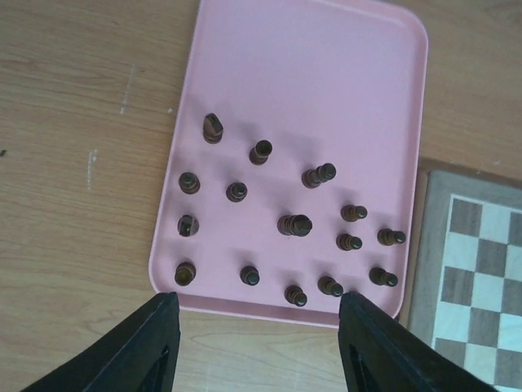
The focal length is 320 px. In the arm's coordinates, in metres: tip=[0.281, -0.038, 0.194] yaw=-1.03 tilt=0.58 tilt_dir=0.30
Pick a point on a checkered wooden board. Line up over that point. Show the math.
Checkered wooden board: at (477, 327)
Spot straight below the gripper: (227, 264)
Error right in the image ~ 0.217 m
Error up in the image ~ -0.054 m
Image right, in the arm's axes = (cos(yaw), sin(yaw)) = (cos(-1.03), sin(-1.03)) = (0.515, -0.857)
Image up, in the arm's axes = (-sin(yaw), cos(yaw)) = (0.857, 0.515)
Move = error right * image right + error up * image up = 0.217 * (0.515, -0.857) + (-0.054) * (0.857, 0.515) = (0.065, -0.214) m
New position = tip + move = (0.281, -0.038) + (0.065, -0.214) = (0.346, -0.252) m
Distance to move = sqrt(0.065**2 + (-0.214)**2) = 0.224 m
Lined up before the move (within 0.02 m)? 0.224 >= 0.02, so no
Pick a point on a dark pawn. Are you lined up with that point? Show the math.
Dark pawn: at (383, 278)
Spot straight below the gripper: (227, 264)
Error right in the image ~ 0.131 m
Error up in the image ~ -0.011 m
Image right, in the arm's axes = (cos(yaw), sin(yaw)) = (cos(-1.03), sin(-1.03)) = (0.515, -0.857)
Image up, in the arm's axes = (-sin(yaw), cos(yaw)) = (0.857, 0.515)
Move = error right * image right + error up * image up = 0.131 * (0.515, -0.857) + (-0.011) * (0.857, 0.515) = (0.058, -0.118) m
New position = tip + move = (0.281, -0.038) + (0.058, -0.118) = (0.339, -0.156) m
Distance to move = sqrt(0.058**2 + (-0.118)**2) = 0.131 m
Lined up (within 0.02 m)? 0.131 >= 0.02, so no
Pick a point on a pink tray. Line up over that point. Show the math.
Pink tray: at (318, 77)
Spot straight below the gripper: (227, 264)
Error right in the image ~ 0.082 m
Error up in the image ~ 0.172 m
Image right, in the arm's axes = (cos(yaw), sin(yaw)) = (cos(-1.03), sin(-1.03)) = (0.515, -0.857)
Image up, in the arm's axes = (-sin(yaw), cos(yaw)) = (0.857, 0.515)
Move = error right * image right + error up * image up = 0.082 * (0.515, -0.857) + 0.172 * (0.857, 0.515) = (0.190, 0.018) m
New position = tip + move = (0.281, -0.038) + (0.190, 0.018) = (0.471, -0.020) m
Distance to move = sqrt(0.190**2 + 0.018**2) = 0.191 m
Lined up before the move (within 0.02 m)? 0.191 >= 0.02, so no
